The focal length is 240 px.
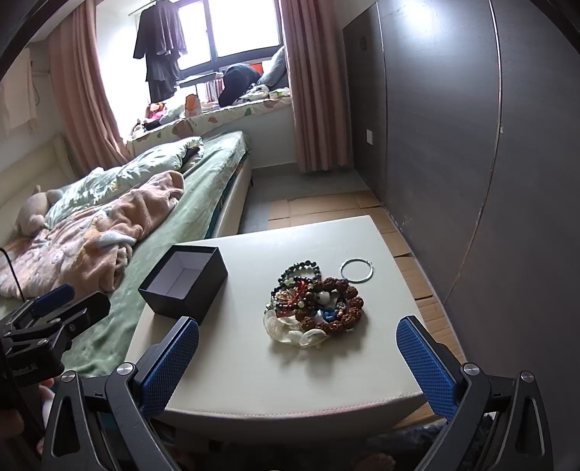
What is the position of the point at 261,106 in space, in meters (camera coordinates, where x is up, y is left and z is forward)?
(0.968, 0.213, 1.575)

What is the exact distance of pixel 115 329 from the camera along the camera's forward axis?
0.309 metres

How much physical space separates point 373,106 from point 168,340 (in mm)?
1409

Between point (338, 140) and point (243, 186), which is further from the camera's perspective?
point (338, 140)

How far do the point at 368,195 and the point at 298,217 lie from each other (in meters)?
0.493

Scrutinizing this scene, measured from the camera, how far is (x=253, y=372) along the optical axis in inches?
9.54

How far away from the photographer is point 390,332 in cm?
25.4

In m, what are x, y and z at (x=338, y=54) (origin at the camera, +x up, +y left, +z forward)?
(1.269, -0.321, 1.267)

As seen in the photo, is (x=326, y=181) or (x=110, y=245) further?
(x=326, y=181)

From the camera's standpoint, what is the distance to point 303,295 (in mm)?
299

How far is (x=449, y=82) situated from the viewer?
0.468m

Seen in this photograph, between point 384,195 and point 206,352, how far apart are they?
123.1 cm

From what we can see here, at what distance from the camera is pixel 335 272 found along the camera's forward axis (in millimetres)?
359

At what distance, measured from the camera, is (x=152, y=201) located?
23.58 inches

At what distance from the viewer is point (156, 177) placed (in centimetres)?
75.9

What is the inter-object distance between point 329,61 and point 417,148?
1.007m

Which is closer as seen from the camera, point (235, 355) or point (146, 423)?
point (146, 423)
